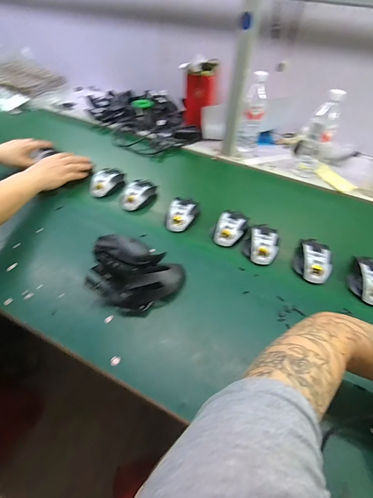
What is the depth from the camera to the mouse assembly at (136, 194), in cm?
68.0
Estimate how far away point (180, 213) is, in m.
0.62
